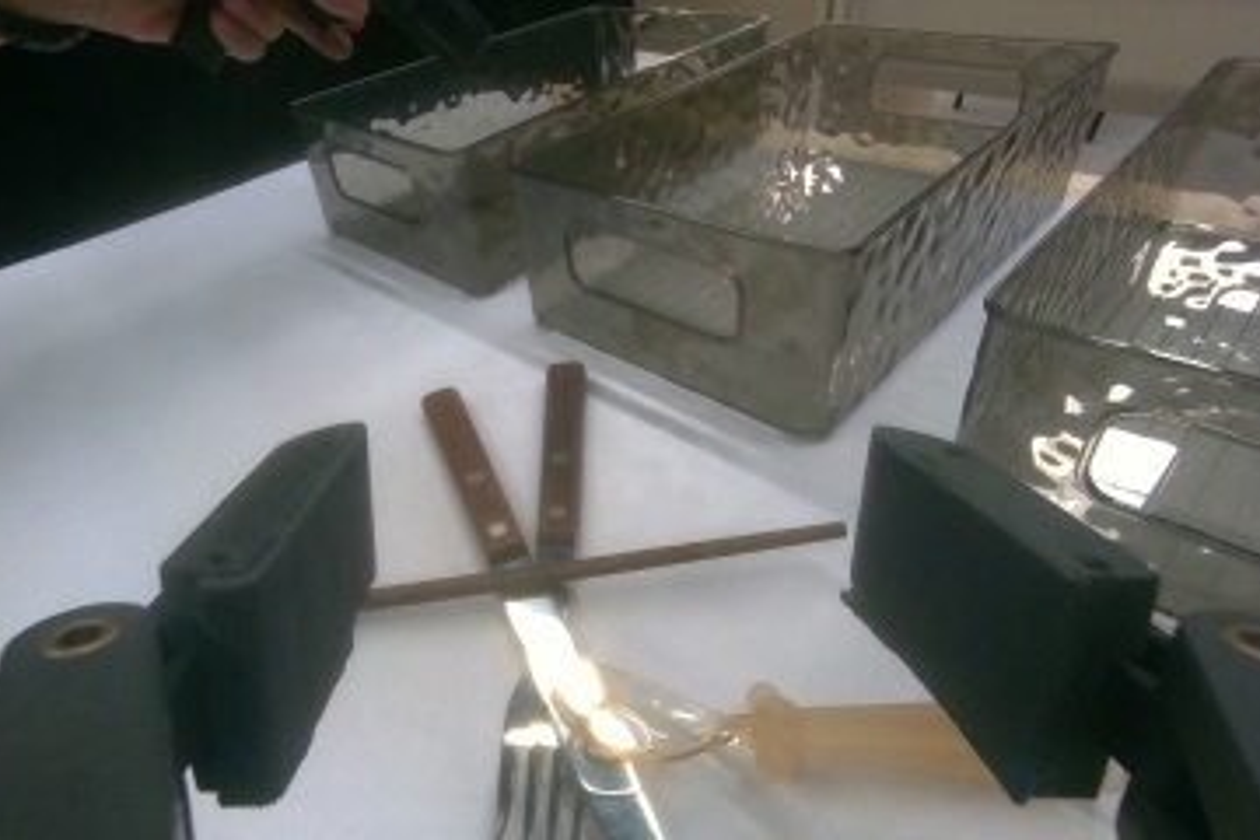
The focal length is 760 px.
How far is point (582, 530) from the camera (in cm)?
25.6
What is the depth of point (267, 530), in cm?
7.4
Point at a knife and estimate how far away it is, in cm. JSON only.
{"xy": [533, 610], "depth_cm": 23.1}
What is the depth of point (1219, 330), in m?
0.30
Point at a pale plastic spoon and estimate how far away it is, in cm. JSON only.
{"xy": [624, 715], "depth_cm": 20.2}
